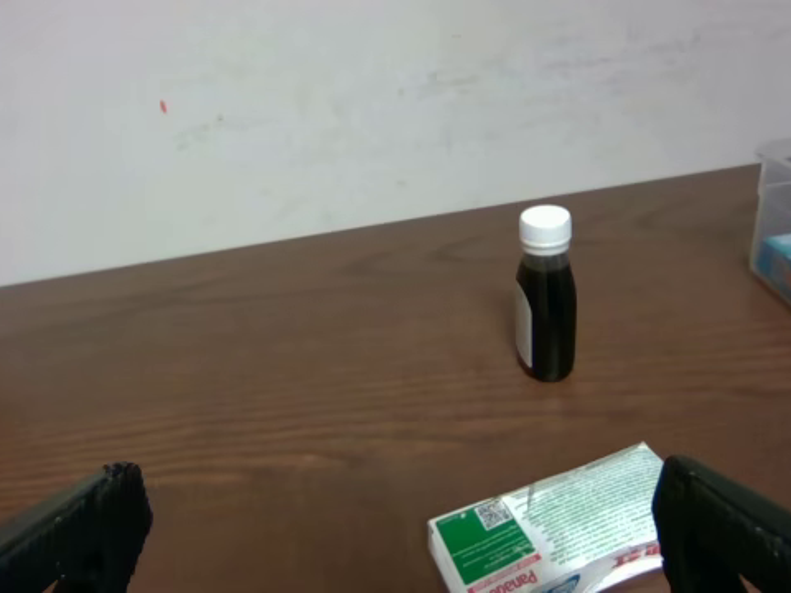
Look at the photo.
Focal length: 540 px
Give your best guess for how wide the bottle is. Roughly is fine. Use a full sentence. Width-wise, the bottle comes in at 37 mm.
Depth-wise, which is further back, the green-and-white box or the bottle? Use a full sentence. Seen from the camera, of the green-and-white box and the bottle the further one is the bottle.
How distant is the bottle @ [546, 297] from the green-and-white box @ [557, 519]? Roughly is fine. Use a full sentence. In the real scene, the green-and-white box and the bottle are separated by 136 mm, point to point.
